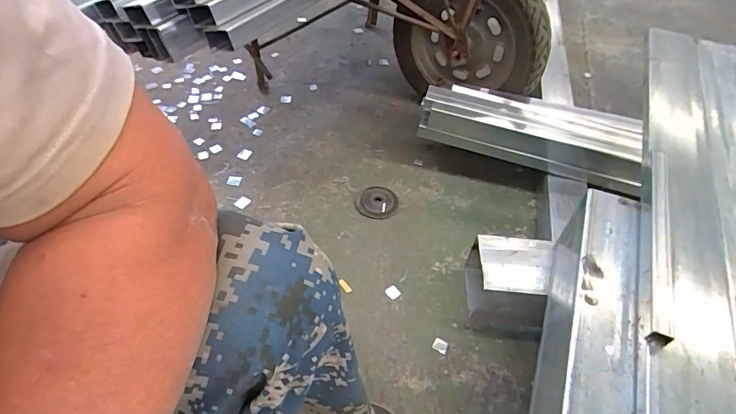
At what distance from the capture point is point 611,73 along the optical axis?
1297 millimetres

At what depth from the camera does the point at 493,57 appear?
3.323 feet

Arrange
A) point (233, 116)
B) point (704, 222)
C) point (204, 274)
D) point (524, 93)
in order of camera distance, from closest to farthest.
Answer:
1. point (204, 274)
2. point (704, 222)
3. point (524, 93)
4. point (233, 116)

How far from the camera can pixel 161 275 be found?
20.4 centimetres

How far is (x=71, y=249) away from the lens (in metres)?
0.188

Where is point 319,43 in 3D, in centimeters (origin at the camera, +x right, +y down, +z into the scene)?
(-15.3, -51.6, 136.2)

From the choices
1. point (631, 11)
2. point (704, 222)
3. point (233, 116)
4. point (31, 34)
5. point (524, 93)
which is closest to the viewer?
point (31, 34)

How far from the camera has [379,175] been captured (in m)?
1.001

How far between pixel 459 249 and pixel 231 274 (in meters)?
0.660

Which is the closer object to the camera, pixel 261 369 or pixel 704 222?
pixel 261 369

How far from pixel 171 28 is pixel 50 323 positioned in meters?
0.557

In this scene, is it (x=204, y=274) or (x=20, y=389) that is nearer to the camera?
(x=20, y=389)

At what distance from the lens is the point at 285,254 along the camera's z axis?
279 millimetres

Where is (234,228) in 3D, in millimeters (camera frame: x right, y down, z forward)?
(-88, 14, 283)

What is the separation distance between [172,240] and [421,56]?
0.964m

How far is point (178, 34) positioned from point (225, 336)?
1.770 feet

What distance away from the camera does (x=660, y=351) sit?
40.0 cm

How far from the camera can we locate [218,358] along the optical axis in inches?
9.68

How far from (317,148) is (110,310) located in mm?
888

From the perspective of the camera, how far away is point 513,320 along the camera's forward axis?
0.646 meters

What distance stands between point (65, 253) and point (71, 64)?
8.0 cm

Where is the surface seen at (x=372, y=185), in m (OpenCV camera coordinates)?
(0.011, -0.049, 0.970)

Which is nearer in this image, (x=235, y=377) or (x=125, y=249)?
(x=125, y=249)
